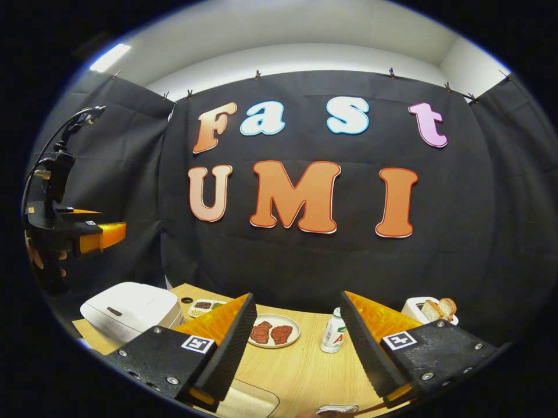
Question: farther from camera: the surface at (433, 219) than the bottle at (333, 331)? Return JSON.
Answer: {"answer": true}

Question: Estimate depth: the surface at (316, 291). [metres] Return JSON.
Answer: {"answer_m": 0.733}

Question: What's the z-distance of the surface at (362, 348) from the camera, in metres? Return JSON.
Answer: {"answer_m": 0.069}

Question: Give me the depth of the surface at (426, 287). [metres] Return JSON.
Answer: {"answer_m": 0.569}

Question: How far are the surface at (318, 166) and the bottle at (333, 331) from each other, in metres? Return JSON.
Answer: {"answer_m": 0.655}

